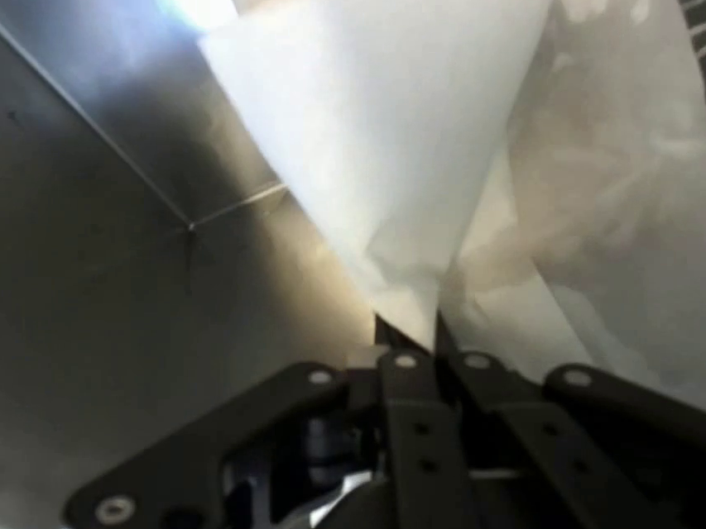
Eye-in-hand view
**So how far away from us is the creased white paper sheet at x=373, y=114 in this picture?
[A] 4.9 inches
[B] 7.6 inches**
A

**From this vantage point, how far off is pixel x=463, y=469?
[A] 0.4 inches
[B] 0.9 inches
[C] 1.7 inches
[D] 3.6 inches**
D

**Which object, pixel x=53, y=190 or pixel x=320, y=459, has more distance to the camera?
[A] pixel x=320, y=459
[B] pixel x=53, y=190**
B

